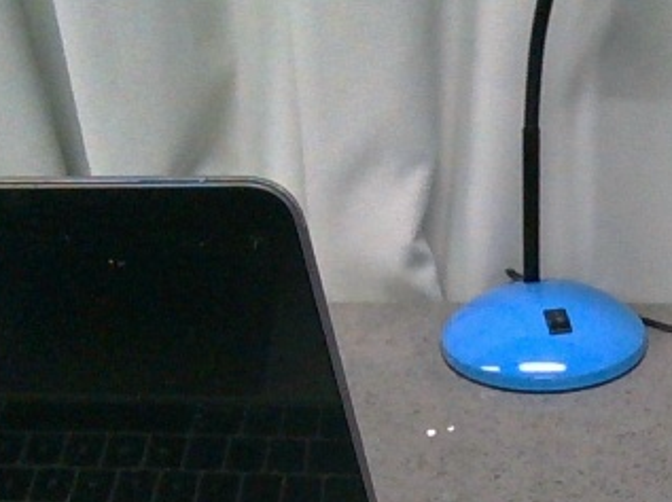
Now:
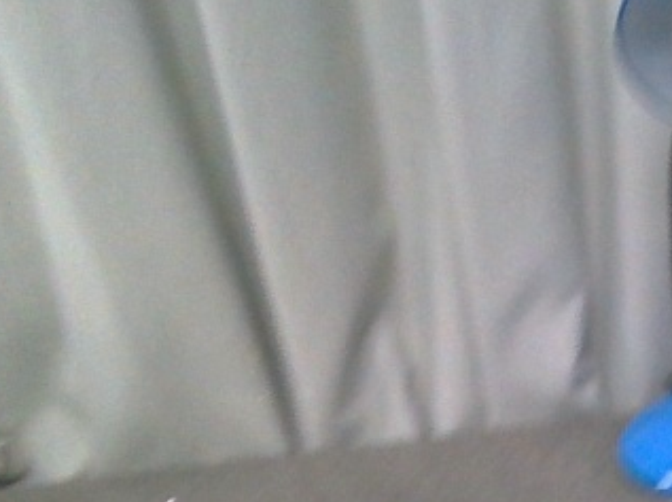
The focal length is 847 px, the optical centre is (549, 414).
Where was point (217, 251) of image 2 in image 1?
[17, 52]
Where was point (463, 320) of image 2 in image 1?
[296, 177]
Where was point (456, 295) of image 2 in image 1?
[292, 148]
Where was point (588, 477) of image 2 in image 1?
[407, 357]
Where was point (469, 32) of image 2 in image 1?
out of view
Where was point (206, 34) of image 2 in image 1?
out of view
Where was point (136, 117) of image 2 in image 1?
out of view
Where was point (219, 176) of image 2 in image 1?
out of view
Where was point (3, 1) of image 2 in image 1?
out of view
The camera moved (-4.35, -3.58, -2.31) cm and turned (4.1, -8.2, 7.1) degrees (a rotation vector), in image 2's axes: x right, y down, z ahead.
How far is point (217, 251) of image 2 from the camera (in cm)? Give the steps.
Same point in image 1: (17, 52)
Lens distortion: too large to triangulate
Estimated depth ≈ 65.6 cm
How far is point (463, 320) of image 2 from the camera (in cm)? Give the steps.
Same point in image 1: (296, 177)
Lens distortion: small
Without the rotation = (296, 177) rotated by (-4.1, 8.2, -7.1) degrees = (404, 272)
Parallax in x = 404 − 463 = -59 px
Pixels from centre = 404 − 549 = -145 px
Depth = (focal length × move right − pixels from centre × move ahead) / parallax = (847 × (-4.35) − (-145) × (-2.31)) / (-59) = (-3684.45 − 334.95) / (-59) = -4019.4 / (-59) = 68.1 cm
